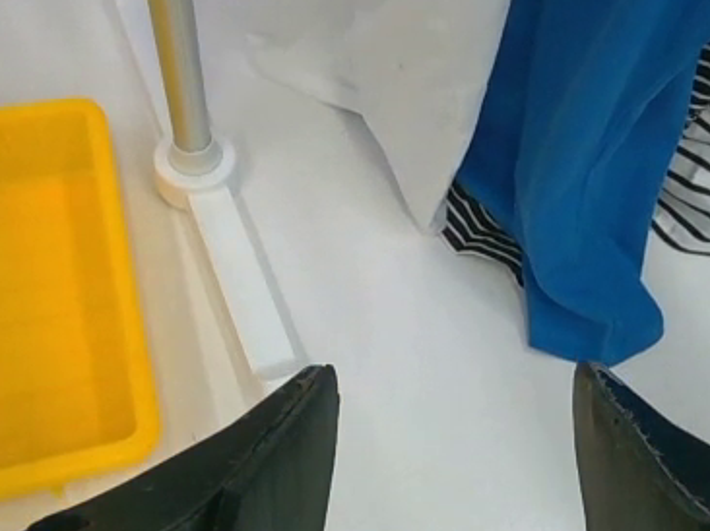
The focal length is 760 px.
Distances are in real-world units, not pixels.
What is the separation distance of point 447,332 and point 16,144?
310 millimetres

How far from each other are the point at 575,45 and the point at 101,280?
334 millimetres

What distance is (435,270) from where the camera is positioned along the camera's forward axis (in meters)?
0.54

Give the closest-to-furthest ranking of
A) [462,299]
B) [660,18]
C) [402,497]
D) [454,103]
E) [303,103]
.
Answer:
1. [660,18]
2. [454,103]
3. [402,497]
4. [462,299]
5. [303,103]

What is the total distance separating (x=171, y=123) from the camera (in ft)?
1.84

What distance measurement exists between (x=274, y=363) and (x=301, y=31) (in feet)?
0.85

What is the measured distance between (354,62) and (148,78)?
180 millimetres

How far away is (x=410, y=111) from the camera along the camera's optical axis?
0.47 m

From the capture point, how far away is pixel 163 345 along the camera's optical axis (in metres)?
0.50

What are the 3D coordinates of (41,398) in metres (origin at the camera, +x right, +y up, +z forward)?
(-0.188, -0.081, 0.481)

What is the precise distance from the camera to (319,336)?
51.2 cm

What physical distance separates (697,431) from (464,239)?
0.21 meters

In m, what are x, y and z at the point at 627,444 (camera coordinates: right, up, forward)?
(0.037, -0.025, 0.099)

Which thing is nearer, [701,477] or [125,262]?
[701,477]

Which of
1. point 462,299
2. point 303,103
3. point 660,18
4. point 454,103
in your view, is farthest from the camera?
point 303,103

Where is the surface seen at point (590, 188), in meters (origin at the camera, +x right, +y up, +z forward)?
(0.150, 0.049, 0.470)

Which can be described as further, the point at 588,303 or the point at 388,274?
the point at 388,274

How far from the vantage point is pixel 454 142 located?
1.494 ft

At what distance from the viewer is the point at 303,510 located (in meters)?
0.12

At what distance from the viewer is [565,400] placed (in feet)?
1.62

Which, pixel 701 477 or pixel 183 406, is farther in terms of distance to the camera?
pixel 183 406

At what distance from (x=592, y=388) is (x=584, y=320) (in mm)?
392

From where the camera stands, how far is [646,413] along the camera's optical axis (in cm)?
10.9
